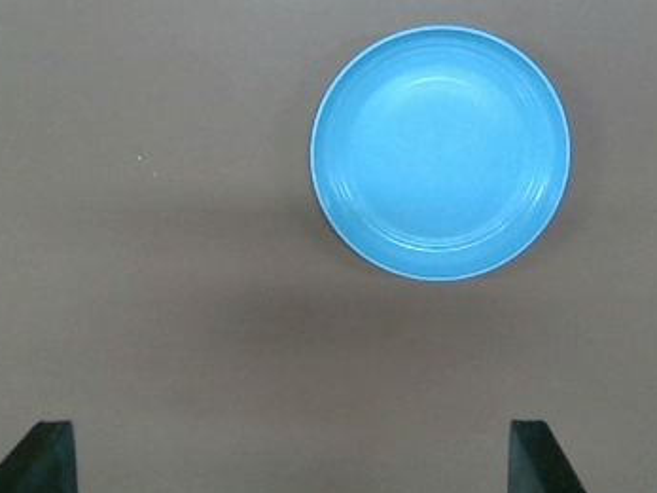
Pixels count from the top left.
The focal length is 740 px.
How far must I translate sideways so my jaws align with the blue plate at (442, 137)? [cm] right: 8.9cm
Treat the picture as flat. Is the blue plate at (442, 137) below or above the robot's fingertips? above
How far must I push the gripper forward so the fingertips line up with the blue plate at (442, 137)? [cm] 41.7cm
